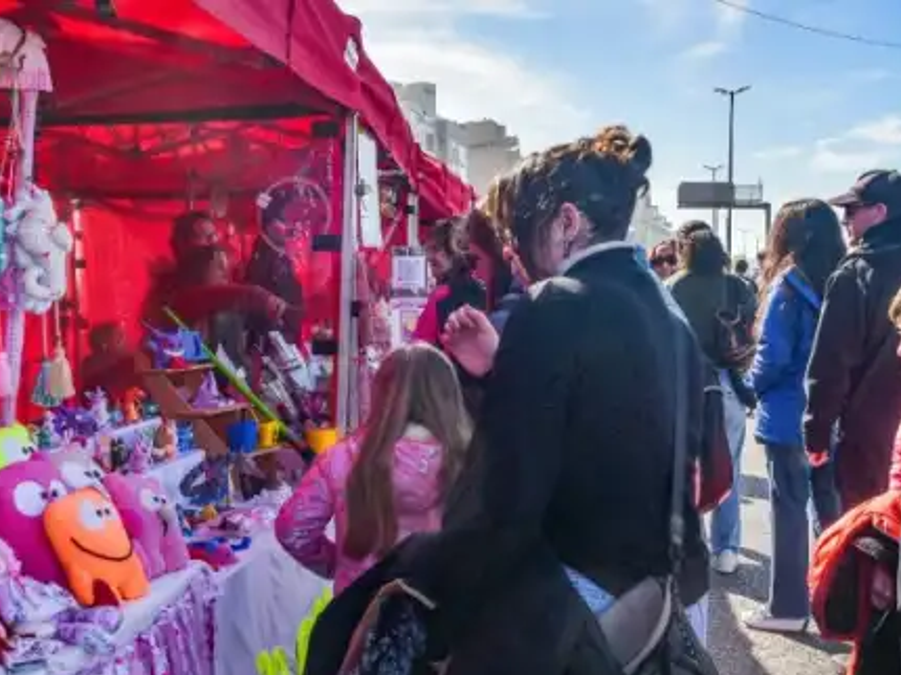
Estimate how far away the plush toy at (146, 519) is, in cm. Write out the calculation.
Edges: (117, 472), (165, 574)
True size ≈ 30.3 cm
Apparent size = √((165 - 117)² + (574 - 472)²) = 113 px
Focal length ≈ 1200 px
Distance = focal length × true size / apparent size = 1200 × 30.3 / 113 = 321.8 cm
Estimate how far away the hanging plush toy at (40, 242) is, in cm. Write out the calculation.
Edges: (39, 187), (44, 312)
True size ≈ 35.8 cm
Apparent size = √((44 - 39)² + (312 - 187)²) = 125 px
Distance = focal length × true size / apparent size = 1200 × 35.8 / 125 = 343.7 cm
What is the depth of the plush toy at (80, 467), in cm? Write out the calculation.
Edges: (49, 453), (102, 490)
True size ≈ 16.9 cm
Apparent size = √((102 - 49)² + (490 - 453)²) = 65 px
Distance = focal length × true size / apparent size = 1200 × 16.9 / 65 = 312.0 cm
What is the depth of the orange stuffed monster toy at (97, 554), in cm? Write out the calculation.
Edges: (68, 491), (116, 605)
True size ≈ 29.9 cm
Apparent size = √((116 - 68)² + (605 - 491)²) = 124 px
Distance = focal length × true size / apparent size = 1200 × 29.9 / 124 = 289.4 cm
